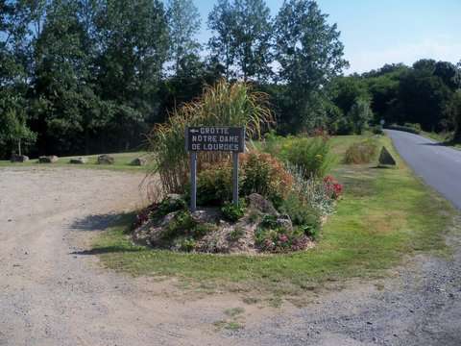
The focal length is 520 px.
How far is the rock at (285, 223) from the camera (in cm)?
759.0
